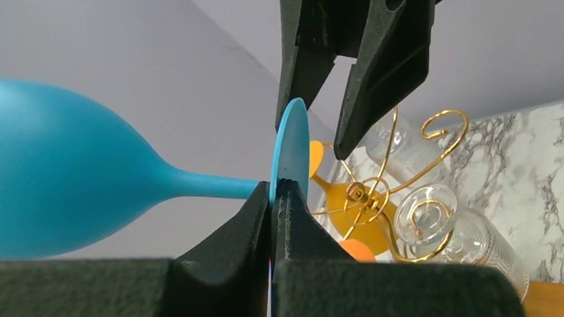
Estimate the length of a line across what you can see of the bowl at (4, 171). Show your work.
Real size ≈ 6.3 cm
Edge pixels: (80, 95), (80, 247)
Apparent size = 247 - 95 = 152 px
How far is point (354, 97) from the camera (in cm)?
19.2
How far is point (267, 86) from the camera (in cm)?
98.7
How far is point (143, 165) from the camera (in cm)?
16.4
